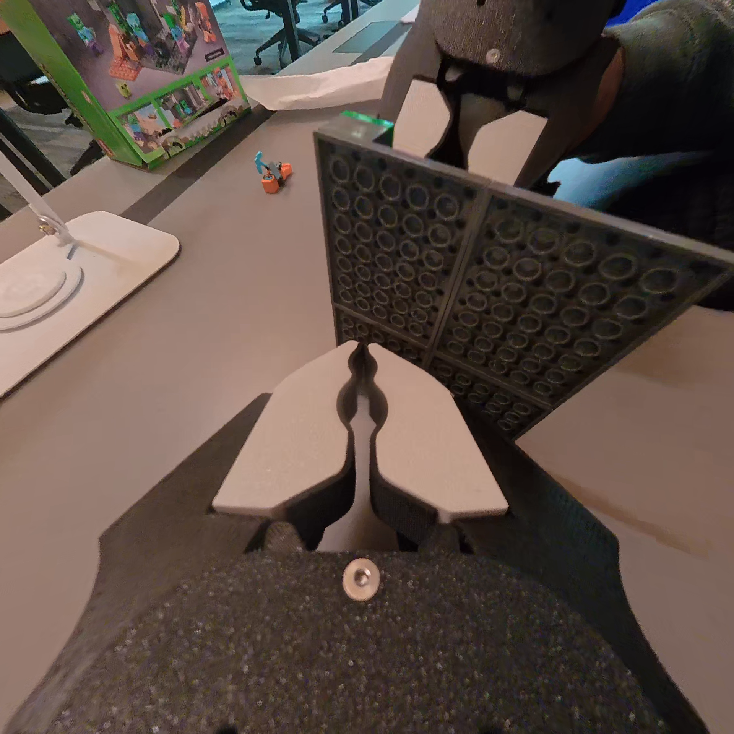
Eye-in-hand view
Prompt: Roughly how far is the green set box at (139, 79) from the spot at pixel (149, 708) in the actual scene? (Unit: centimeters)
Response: 53.9 cm

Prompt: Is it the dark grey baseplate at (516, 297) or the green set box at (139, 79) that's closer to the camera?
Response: the dark grey baseplate

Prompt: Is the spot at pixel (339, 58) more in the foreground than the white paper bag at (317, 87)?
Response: no

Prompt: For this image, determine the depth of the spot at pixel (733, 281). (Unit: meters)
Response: 0.189 m

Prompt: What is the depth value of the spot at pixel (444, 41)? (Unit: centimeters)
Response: 14.0 cm

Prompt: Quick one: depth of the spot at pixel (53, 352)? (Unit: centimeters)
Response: 23.4 cm

